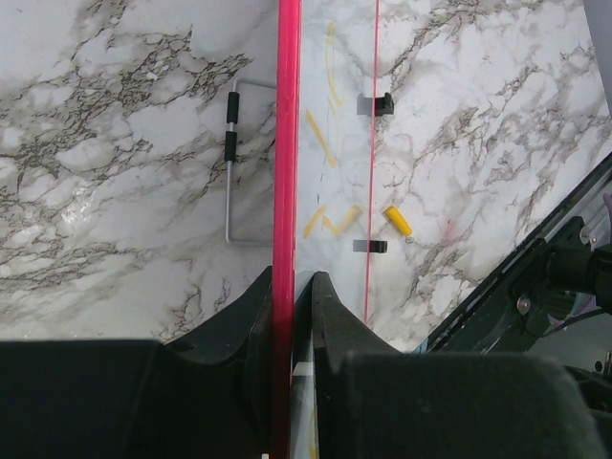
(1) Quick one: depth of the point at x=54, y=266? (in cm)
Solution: ~28.7 centimeters
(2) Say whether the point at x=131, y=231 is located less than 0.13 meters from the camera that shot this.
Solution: No
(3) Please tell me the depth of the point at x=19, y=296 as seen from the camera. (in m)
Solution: ~0.278 meters
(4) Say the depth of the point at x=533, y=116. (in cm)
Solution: ~54.0 centimeters
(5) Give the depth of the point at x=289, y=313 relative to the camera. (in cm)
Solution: ~10.5 centimeters
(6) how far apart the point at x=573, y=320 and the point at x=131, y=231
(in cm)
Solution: ~67.6 centimeters
